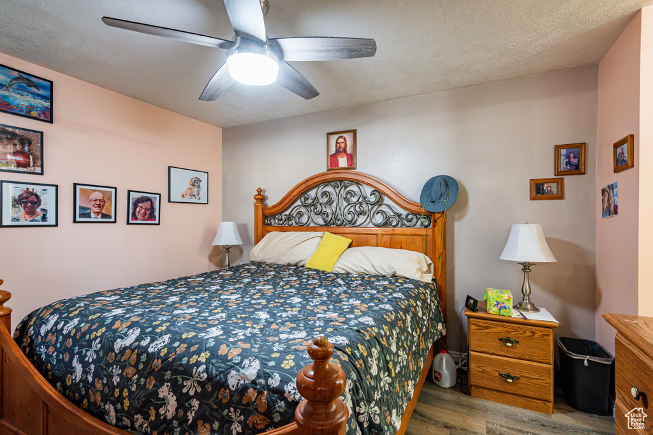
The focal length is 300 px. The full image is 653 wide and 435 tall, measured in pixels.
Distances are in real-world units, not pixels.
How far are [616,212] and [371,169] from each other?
194 centimetres

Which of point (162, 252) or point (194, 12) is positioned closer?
point (194, 12)

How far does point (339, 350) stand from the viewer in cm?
113

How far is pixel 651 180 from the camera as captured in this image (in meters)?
1.70

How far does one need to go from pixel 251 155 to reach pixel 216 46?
2.30 m

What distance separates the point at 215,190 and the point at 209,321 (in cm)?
296

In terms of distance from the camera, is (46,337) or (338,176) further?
(338,176)

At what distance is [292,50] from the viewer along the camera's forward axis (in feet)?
5.50

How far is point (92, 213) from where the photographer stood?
110 inches

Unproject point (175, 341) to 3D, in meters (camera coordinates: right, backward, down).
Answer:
(-0.59, -1.18, 0.48)

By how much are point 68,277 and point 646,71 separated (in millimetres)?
4377

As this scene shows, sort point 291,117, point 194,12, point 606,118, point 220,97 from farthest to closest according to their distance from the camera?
1. point 291,117
2. point 220,97
3. point 606,118
4. point 194,12

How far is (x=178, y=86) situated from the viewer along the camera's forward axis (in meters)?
2.79

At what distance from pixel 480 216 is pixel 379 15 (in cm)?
184

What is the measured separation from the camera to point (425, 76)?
260 cm

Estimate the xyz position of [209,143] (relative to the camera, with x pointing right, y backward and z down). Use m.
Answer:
(-1.55, -3.99, -0.98)

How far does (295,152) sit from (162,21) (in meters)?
1.93

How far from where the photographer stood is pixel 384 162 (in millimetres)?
3156

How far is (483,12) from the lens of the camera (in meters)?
1.78

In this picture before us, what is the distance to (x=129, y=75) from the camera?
259 cm

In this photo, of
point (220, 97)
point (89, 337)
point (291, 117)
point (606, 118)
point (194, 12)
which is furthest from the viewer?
point (291, 117)

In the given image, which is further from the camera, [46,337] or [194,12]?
[194,12]

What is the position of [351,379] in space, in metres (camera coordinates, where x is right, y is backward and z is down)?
(0.09, -1.03, 0.55)
